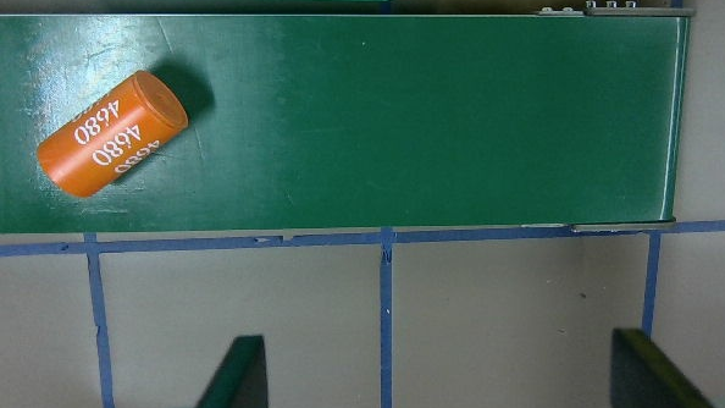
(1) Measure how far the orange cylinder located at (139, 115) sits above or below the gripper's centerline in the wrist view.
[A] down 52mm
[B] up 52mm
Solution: B
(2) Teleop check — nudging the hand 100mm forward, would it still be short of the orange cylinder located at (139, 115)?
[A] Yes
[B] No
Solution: A
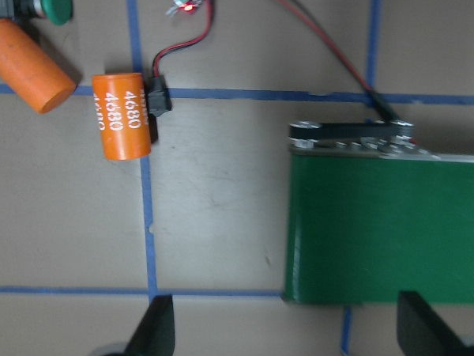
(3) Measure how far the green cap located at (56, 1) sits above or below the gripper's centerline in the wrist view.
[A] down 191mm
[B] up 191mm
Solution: B
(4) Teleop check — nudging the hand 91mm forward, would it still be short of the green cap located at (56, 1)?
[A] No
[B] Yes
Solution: B
